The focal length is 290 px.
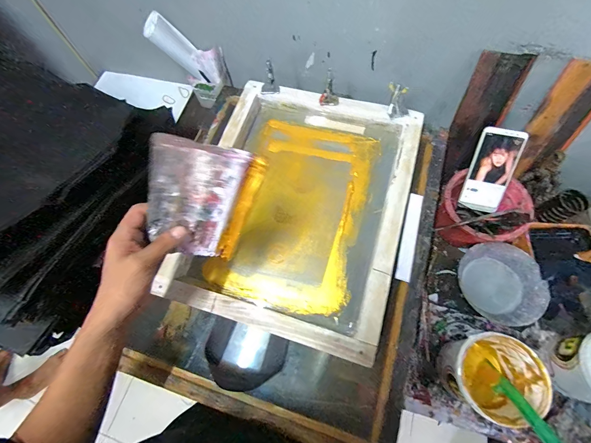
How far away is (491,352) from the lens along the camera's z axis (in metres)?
0.54

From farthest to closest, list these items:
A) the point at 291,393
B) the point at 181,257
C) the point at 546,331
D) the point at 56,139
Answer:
the point at 56,139
the point at 546,331
the point at 181,257
the point at 291,393

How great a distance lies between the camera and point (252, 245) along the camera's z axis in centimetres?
50.9

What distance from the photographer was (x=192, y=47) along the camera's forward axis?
2.338 feet

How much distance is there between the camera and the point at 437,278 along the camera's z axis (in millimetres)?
613

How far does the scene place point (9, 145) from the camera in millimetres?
573

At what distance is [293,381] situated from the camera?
43.3 cm

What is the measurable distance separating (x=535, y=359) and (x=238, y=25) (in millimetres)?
888

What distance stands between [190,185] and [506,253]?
61.2cm

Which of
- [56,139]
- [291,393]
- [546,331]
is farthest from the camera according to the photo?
[56,139]

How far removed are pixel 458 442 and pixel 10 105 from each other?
1.83 meters

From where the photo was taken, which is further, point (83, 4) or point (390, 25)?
point (83, 4)

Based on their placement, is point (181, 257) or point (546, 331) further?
point (546, 331)

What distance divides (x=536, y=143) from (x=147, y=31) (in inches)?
34.72

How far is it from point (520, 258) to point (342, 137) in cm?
43.0

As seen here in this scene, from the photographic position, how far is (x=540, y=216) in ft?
2.12

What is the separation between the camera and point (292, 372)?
0.44m

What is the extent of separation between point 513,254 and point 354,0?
0.59 meters

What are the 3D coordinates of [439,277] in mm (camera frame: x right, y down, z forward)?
(310, 120, 615)

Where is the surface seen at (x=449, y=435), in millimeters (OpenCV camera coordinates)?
(606, 839, 1121)

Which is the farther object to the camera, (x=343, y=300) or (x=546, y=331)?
(x=546, y=331)

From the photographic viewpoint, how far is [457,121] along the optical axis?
602mm

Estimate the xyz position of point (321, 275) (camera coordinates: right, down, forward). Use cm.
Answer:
(4.4, 9.1, 48.7)
